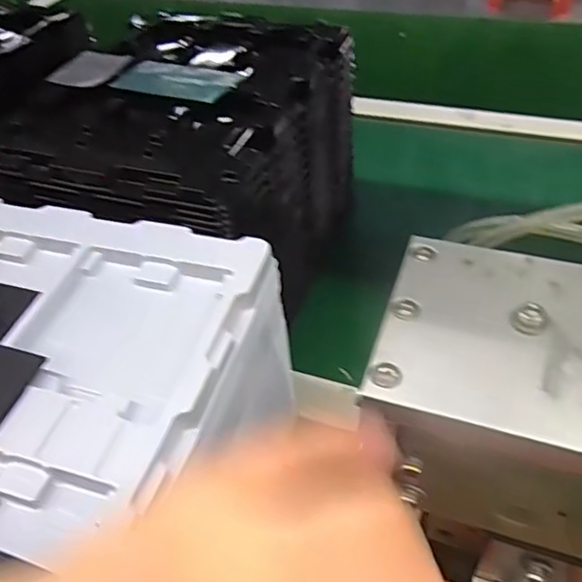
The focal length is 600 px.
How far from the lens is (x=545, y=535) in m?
0.219

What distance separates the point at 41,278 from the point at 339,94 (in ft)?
1.056

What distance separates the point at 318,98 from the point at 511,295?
1.033 ft

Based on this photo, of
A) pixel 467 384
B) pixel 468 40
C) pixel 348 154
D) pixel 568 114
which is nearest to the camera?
pixel 467 384

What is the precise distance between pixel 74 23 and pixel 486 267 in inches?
22.04

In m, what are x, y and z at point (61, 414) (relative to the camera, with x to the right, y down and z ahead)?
(-0.105, 0.057, 0.274)

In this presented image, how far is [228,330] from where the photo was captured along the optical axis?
30.5cm

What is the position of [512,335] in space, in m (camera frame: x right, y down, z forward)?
(0.075, 0.015, 0.205)

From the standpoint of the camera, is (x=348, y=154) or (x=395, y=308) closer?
(x=395, y=308)

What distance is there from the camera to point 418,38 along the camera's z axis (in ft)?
2.953

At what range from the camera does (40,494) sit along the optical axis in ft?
0.821

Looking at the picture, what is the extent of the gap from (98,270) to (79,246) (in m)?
0.018

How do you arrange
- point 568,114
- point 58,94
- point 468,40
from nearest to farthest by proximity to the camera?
1. point 58,94
2. point 568,114
3. point 468,40

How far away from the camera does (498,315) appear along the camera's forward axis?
0.212 metres

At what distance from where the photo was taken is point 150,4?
1186 millimetres

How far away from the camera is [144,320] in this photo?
35.9 centimetres

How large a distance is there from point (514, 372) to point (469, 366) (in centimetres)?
1.4

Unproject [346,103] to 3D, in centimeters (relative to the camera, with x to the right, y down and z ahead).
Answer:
(5.2, -17.6, 56.2)

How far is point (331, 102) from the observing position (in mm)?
524

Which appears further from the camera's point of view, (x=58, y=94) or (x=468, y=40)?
(x=468, y=40)

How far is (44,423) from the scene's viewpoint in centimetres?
27.1

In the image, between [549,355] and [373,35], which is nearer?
[549,355]
